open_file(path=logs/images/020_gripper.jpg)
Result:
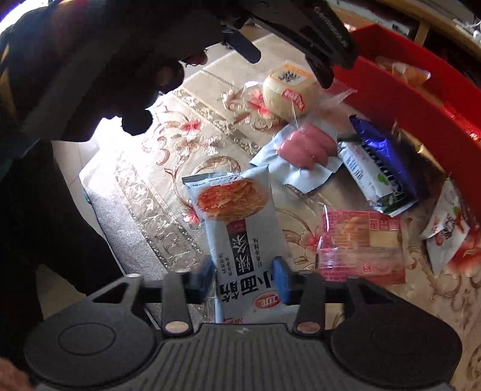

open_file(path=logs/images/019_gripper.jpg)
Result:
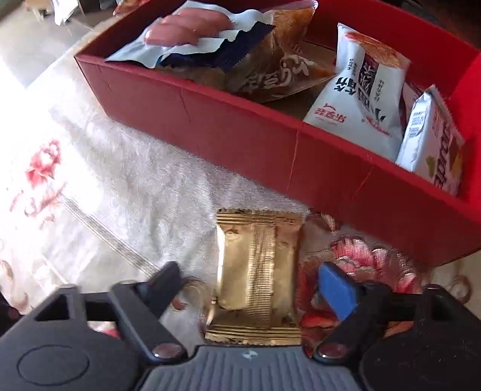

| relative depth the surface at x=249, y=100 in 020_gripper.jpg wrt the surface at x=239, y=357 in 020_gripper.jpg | 19.4 centimeters. |
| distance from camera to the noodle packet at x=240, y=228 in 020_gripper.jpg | 12.7 centimeters. |
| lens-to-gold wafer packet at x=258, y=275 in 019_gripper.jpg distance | 13.4 centimeters. |
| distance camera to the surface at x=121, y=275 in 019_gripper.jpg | 15.9 centimeters. |
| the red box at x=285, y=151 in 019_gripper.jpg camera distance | 13.2 centimeters. |
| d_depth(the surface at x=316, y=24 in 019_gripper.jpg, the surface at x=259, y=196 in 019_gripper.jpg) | 5.1 centimeters. |
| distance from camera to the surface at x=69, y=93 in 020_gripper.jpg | 7.0 centimeters. |
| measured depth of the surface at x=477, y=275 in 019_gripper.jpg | 14.0 centimeters. |
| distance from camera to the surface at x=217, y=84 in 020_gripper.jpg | 26.1 centimeters. |
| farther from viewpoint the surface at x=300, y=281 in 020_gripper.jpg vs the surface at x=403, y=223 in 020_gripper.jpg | The surface at x=403, y=223 in 020_gripper.jpg. |
